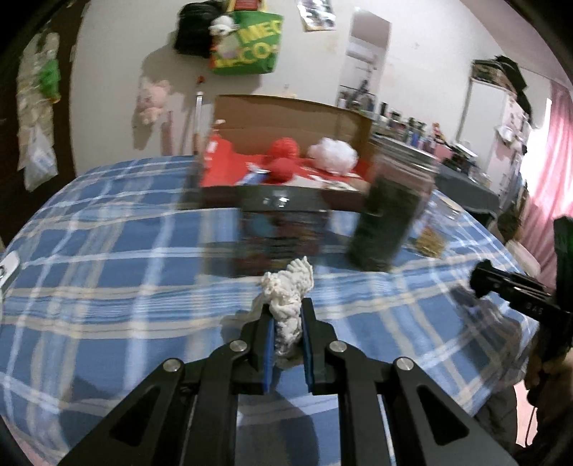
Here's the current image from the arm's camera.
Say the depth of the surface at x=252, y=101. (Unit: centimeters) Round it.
Around 38 centimeters.
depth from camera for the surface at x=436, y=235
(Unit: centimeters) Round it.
Around 24 centimeters.
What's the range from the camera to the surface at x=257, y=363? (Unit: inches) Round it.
Around 3 inches.
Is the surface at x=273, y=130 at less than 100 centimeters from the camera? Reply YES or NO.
YES.
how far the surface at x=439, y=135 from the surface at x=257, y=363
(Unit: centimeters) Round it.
Around 197 centimeters.
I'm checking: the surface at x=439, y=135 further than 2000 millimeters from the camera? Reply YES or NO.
NO.
